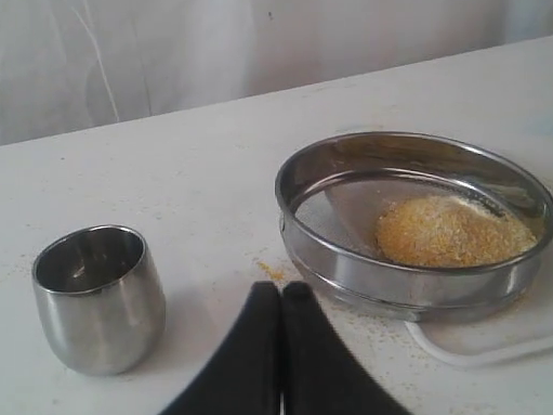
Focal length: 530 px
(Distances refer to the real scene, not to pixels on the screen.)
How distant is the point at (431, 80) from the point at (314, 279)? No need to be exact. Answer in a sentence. The estimated distance from the point at (431, 80) to the point at (314, 279) is 48 cm.
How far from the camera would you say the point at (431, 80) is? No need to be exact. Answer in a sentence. The distance from the camera to the point at (431, 80) comes out to 77 cm.
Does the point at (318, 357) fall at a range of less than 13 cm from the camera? yes
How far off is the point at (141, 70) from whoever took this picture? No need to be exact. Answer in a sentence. As far as I can tell, the point at (141, 70) is 75 cm from the camera.
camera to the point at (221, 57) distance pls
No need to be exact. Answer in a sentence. The camera is separated from the point at (221, 57) by 78 cm.
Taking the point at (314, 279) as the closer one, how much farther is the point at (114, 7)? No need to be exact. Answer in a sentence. The depth gap between the point at (314, 279) and the farther point at (114, 7) is 31 cm.
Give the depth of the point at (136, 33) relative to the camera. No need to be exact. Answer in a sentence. The picture puts the point at (136, 33) at a depth of 73 cm.
